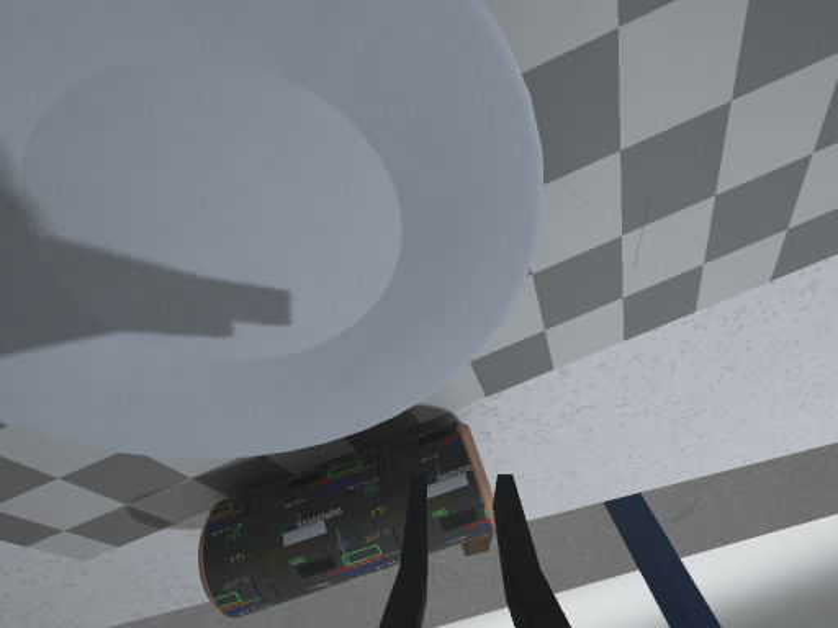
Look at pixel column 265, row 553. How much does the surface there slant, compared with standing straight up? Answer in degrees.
31°
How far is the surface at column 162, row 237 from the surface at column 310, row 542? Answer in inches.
5.5 inches
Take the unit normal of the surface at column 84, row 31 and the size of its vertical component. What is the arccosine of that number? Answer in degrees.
25°
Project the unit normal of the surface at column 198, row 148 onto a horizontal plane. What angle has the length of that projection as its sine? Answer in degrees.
0°
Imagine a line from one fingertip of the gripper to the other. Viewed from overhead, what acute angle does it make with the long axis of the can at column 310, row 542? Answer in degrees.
13°
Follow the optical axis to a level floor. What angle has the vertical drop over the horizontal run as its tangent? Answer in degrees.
45°
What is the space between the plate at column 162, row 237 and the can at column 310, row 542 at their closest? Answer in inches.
1.3 inches
